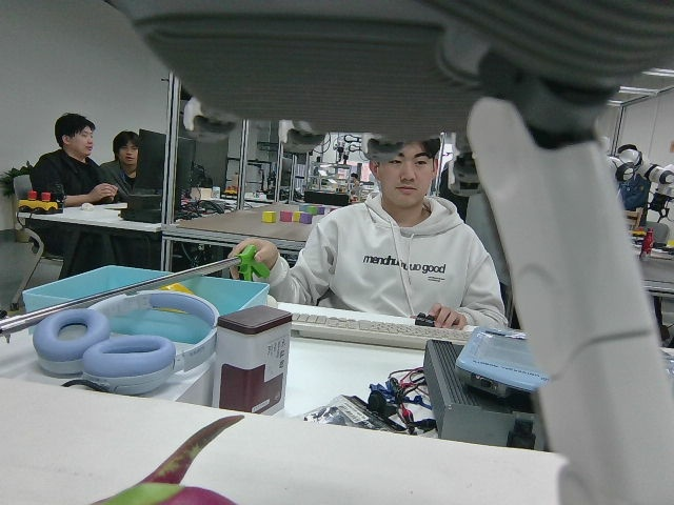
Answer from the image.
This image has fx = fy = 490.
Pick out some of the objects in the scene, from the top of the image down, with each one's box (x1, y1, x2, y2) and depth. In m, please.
light blue plastic bin: [23, 266, 269, 315], 0.870 m
blue headphones: [33, 290, 219, 395], 0.540 m
white keyboard: [279, 303, 472, 349], 0.960 m
gray metal box: [423, 340, 544, 450], 0.571 m

